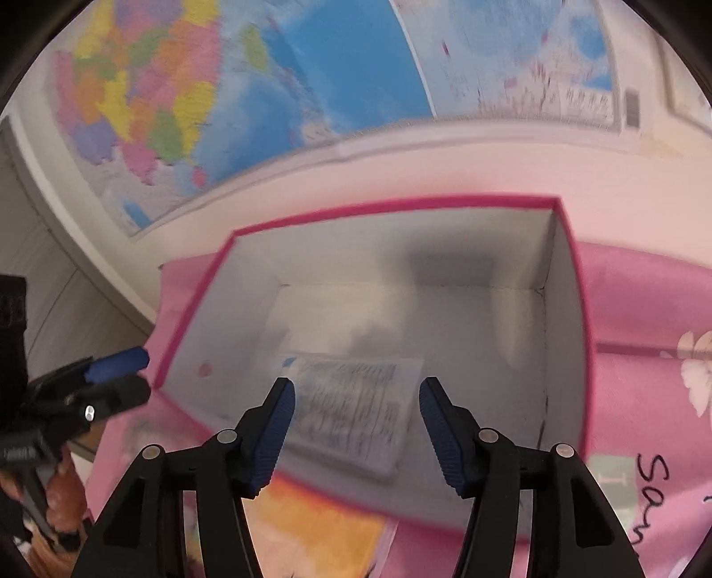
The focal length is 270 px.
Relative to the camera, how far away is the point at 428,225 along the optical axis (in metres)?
0.175

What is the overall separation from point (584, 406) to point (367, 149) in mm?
206

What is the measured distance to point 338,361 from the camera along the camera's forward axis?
0.725 feet

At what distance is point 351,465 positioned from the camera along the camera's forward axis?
0.166 meters

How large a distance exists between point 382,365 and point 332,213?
0.119 metres

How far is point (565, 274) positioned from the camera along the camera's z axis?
11.8 cm

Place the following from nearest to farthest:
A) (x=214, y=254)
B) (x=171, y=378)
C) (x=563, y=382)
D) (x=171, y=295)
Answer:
(x=563, y=382)
(x=171, y=378)
(x=214, y=254)
(x=171, y=295)

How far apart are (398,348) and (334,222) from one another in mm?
111

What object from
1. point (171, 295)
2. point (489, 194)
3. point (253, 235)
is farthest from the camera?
point (171, 295)

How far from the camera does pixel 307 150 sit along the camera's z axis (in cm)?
19.6

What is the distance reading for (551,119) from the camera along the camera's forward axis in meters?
0.104

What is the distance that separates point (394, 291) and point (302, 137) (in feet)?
0.517

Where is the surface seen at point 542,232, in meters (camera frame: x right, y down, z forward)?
(0.117, -0.051, 0.140)

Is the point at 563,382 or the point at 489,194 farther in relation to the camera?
the point at 489,194

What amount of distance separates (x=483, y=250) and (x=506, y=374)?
0.293 ft

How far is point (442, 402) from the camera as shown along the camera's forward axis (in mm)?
93

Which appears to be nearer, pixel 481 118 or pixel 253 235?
pixel 481 118

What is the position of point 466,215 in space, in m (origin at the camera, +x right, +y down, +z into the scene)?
(0.068, -0.062, 0.157)

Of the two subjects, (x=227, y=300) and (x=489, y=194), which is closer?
(x=489, y=194)

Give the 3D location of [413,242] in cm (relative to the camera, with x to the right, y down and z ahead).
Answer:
(4.0, -5.2, 19.4)

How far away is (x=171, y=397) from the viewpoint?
18.4 cm

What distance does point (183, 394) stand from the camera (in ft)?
0.664

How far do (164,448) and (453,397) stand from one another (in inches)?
13.10
